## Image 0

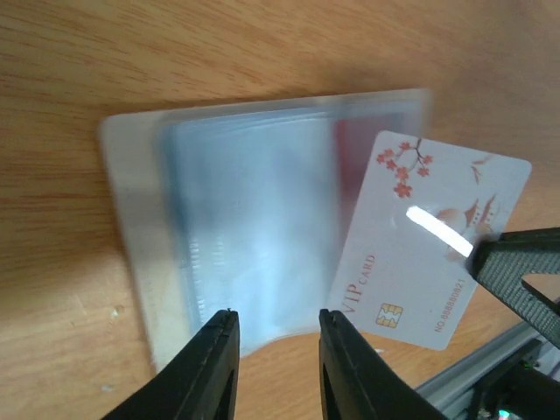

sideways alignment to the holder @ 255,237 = Left by 1.0 centimetres.
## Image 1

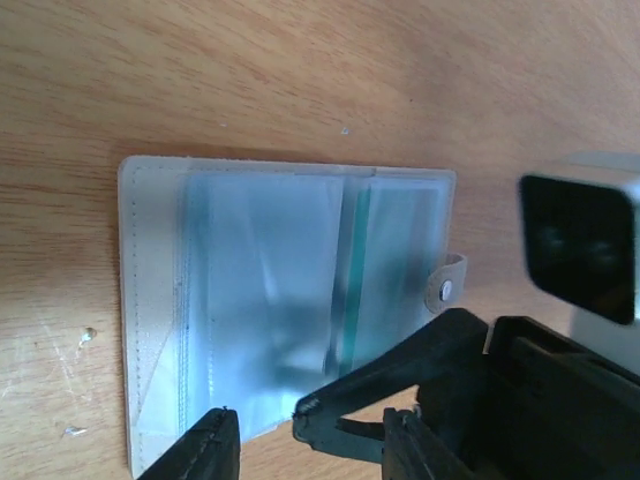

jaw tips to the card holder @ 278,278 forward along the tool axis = 7.4 centimetres.
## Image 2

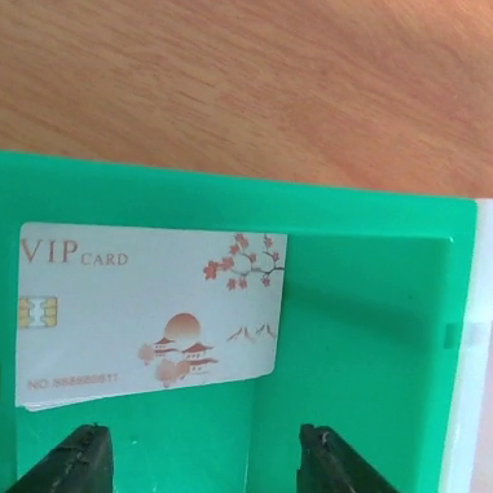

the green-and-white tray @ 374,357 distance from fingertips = 7.1 centimetres.
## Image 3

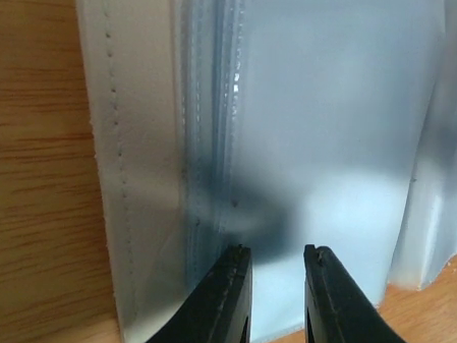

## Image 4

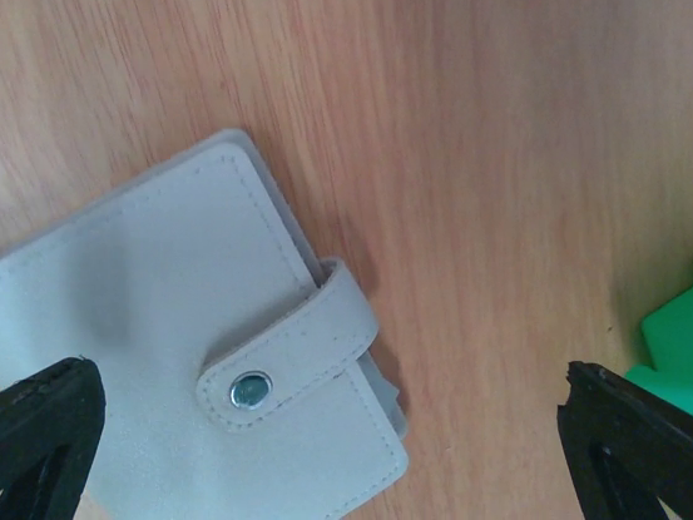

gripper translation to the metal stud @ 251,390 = Left by 1.9 centimetres / down by 1.6 centimetres / forward by 1.5 centimetres.
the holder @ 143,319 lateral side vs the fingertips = Left.
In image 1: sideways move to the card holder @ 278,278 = Left by 1.2 centimetres.
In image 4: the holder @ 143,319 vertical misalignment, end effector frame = Up by 0.3 centimetres.
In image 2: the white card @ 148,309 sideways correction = Left by 1.8 centimetres.
